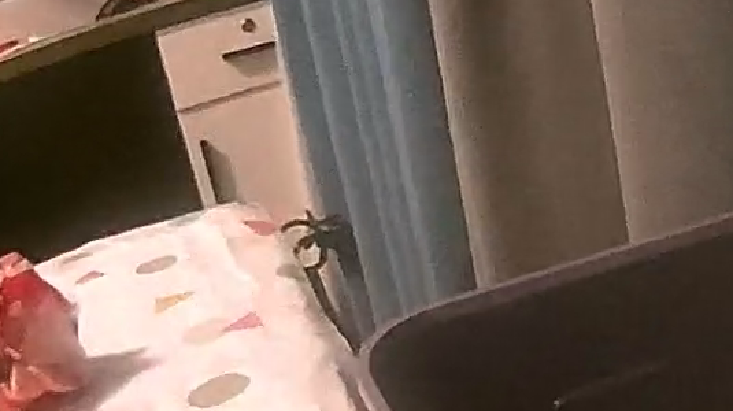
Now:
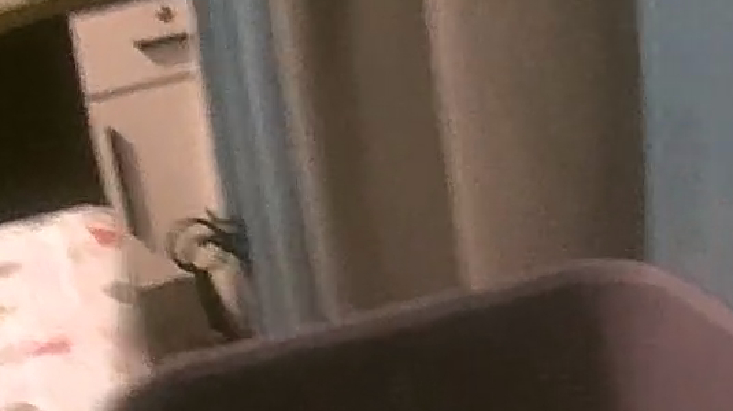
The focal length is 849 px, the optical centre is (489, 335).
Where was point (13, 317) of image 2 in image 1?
[190, 301]
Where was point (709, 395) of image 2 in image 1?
out of view
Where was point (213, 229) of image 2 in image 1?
[313, 229]
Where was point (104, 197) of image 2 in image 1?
[207, 203]
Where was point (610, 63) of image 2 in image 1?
out of view
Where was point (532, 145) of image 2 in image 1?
[695, 112]
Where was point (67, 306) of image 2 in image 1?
[245, 287]
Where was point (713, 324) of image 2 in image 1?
out of view
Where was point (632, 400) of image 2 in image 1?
out of view
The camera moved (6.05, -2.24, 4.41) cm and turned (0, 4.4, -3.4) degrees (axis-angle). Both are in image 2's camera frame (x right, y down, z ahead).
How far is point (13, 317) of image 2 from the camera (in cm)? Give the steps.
Same point in image 1: (190, 301)
Lens distortion: too large to triangulate
Depth ≈ 45.6 cm
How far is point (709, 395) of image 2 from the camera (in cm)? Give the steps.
Same point in image 1: out of view, so can't triangulate
Depth ≈ 32.6 cm
